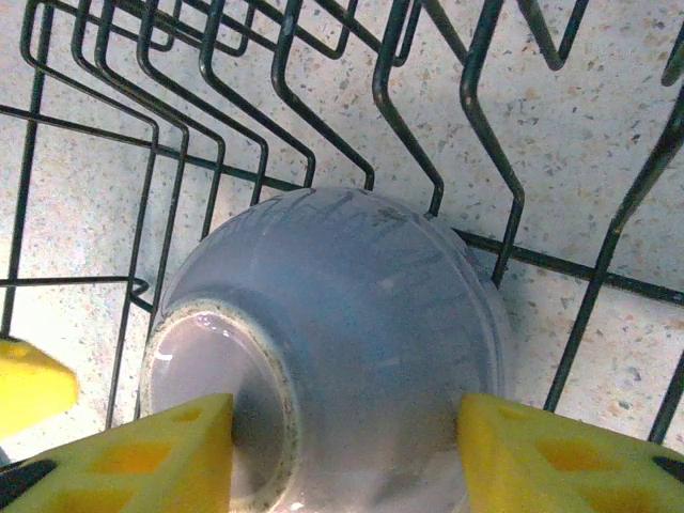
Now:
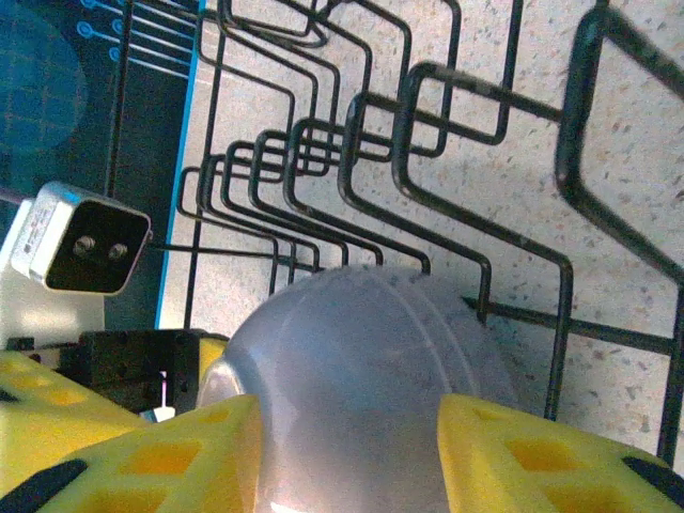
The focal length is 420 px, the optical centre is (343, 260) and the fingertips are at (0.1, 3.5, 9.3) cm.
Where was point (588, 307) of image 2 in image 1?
[538, 229]
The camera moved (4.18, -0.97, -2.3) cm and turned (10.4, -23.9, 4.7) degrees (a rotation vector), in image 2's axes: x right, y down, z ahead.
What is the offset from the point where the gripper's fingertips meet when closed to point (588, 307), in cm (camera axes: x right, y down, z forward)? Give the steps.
In image 1: (538, 229)
Lens distortion: small
Corrected for the turn = (538, 229) rotated by (-10.4, 23.9, -4.7) degrees = (821, 278)
Disparity in x = 821 − 588 = 233 px
Pixels from centre = 821 − 343 = 478 px
Depth = (focal length × move right − pixels from centre × move ahead) / disparity = (420 × 4.18 − 478 × (-2.3)) / 233 = (1755.6 − (-1099.4)) / 233 = 2855 / 233 = 12.3 cm
Right of the camera = (x − centre x) × depth / focal length = (588 − 343) × 12.3 / 420 = 7.2 cm
Down from the camera = (y − centre y) × depth / focal length = (307 − 260) × 12.3 / 420 = 1.4 cm
Offset = (right, down, depth) − fingertips = (7.2, 1.4, 12.3) − (0.1, 3.5, 9.3) = (7.1, -2.1, 3.0) cm
Between the fingers? no
